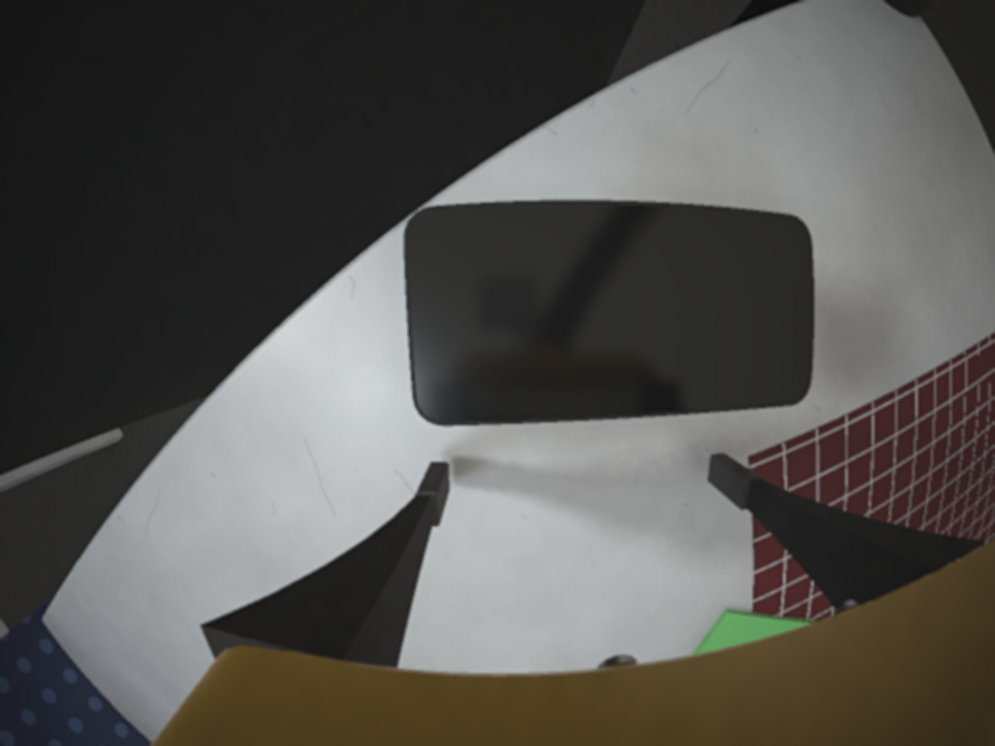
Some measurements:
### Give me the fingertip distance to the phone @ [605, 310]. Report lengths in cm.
About 5.8 cm from the phone @ [605, 310].

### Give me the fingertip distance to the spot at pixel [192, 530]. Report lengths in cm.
About 19.0 cm from the spot at pixel [192, 530].

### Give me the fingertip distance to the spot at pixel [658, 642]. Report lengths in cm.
About 10.7 cm from the spot at pixel [658, 642].

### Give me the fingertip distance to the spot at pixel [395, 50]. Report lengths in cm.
About 31.8 cm from the spot at pixel [395, 50].

